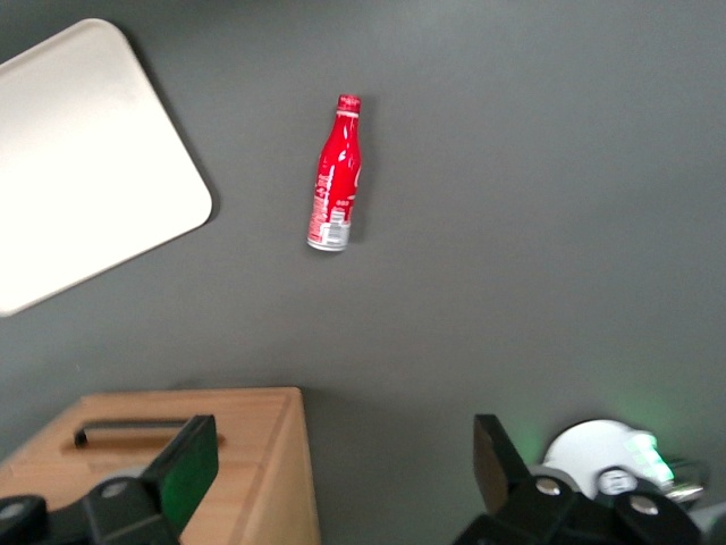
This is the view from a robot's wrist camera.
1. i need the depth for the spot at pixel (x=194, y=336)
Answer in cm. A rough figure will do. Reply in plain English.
In this image, the depth of the spot at pixel (x=194, y=336) is roughly 62 cm.
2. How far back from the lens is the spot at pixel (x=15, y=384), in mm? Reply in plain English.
The spot at pixel (x=15, y=384) is at a depth of 642 mm.
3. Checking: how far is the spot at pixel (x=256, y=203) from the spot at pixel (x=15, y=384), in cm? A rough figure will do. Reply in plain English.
Measured in 3D, the distance from the spot at pixel (x=256, y=203) to the spot at pixel (x=15, y=384) is 46 cm.
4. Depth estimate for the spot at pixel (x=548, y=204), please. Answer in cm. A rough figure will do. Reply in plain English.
The spot at pixel (x=548, y=204) appears at a camera distance of 57 cm.
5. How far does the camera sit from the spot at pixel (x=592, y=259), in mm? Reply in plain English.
The spot at pixel (x=592, y=259) lies at roughly 590 mm from the camera.
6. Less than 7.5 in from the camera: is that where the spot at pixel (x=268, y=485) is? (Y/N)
N
